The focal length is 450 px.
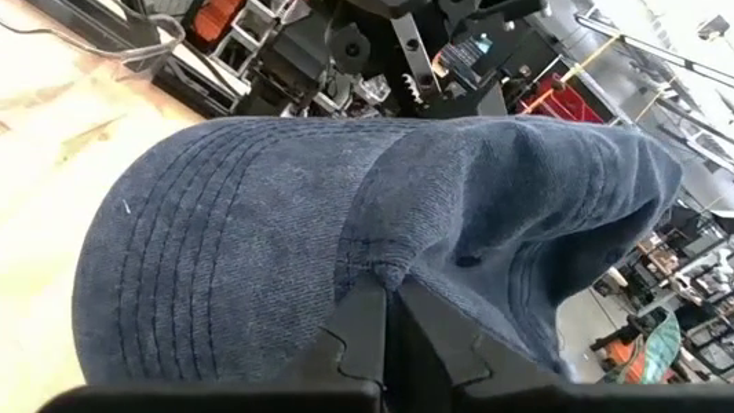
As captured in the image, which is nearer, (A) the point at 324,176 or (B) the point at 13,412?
(A) the point at 324,176

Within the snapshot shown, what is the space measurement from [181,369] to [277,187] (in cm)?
5.0

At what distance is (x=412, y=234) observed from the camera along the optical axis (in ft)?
0.334

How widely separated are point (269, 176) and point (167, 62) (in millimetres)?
513

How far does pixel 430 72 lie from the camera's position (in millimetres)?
222

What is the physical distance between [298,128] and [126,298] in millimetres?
67

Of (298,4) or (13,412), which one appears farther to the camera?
(298,4)

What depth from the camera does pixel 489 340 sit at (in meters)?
0.070

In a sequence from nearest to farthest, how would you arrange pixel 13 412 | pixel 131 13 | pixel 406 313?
pixel 406 313, pixel 13 412, pixel 131 13

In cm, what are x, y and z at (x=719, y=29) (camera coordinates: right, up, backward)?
(324.4, 163.1, -428.3)

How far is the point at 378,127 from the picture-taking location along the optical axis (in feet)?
0.431

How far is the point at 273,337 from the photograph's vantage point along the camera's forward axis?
10.0 centimetres

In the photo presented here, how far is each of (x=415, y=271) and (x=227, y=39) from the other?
7.476ft

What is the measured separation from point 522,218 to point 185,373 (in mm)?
99

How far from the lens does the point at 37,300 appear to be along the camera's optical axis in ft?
0.866

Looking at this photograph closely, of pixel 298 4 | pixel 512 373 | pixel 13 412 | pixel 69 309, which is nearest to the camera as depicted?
pixel 512 373

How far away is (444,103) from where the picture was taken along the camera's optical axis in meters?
0.220

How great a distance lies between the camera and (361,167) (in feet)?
0.381

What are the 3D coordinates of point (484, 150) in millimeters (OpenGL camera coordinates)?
(32, 15, -124)

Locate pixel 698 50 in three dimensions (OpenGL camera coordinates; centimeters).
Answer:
(315.2, 148.6, -440.0)

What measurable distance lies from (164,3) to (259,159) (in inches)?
118.99

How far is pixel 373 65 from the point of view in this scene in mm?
225

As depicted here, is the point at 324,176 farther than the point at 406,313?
Yes
